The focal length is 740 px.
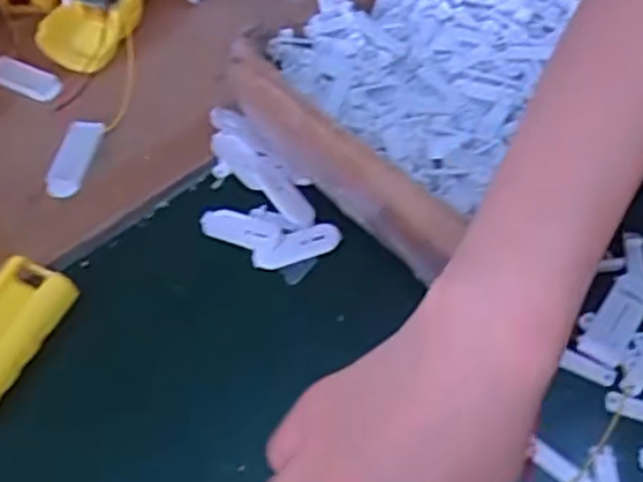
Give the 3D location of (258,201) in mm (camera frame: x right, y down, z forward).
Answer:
(-37, -24, 443)

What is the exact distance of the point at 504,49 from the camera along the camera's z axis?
463mm

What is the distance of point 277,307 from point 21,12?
327 mm

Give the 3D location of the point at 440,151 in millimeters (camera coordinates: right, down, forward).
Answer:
(65, -49, 405)

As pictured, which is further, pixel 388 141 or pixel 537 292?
pixel 388 141

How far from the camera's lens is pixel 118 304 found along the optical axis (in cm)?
40.3

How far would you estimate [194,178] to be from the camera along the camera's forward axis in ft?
1.513

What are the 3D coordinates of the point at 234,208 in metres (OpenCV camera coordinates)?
(-0.052, -0.020, 0.443)

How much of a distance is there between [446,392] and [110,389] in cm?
19.3

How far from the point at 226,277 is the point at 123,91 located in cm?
16.0

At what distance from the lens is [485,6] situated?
1.584 ft

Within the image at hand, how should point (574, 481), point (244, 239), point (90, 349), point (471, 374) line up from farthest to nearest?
point (244, 239) → point (90, 349) → point (574, 481) → point (471, 374)

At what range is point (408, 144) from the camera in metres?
0.405

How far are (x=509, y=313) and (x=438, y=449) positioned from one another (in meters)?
0.053

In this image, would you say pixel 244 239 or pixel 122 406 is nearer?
pixel 122 406

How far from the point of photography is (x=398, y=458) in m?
0.259

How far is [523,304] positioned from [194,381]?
0.619ft

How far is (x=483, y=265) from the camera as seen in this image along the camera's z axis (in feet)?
0.876

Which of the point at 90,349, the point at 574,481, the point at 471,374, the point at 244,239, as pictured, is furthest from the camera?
the point at 244,239

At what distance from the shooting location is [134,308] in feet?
1.323

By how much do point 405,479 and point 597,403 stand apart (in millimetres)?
154

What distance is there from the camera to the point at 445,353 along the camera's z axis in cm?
26.1
